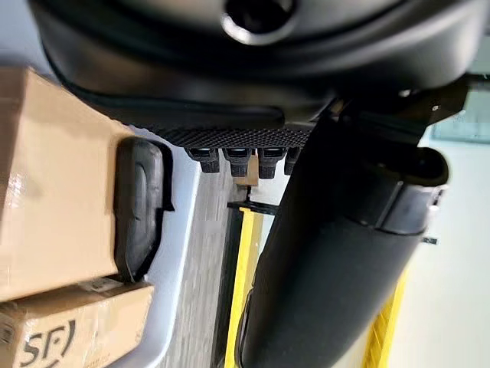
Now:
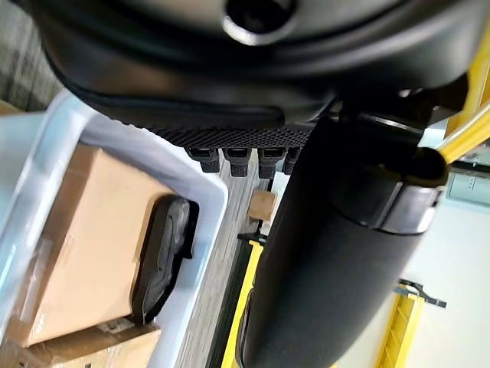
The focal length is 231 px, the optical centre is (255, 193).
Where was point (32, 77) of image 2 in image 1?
out of view
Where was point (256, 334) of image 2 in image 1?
on the gripper
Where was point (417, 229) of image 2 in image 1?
on the gripper
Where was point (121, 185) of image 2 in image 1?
[69, 119]
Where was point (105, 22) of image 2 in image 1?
on the gripper
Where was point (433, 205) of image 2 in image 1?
on the gripper
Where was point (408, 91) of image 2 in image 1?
on the gripper
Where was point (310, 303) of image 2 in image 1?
on the gripper
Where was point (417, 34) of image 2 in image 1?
on the gripper
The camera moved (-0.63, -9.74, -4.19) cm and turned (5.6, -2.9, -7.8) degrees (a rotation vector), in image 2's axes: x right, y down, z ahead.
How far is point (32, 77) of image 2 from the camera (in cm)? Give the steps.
In image 1: out of view, so can't triangulate
Estimated depth ≈ 53.2 cm
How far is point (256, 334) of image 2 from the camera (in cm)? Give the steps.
In image 1: it moves with the camera, so can't triangulate
Estimated depth ≈ 7.5 cm
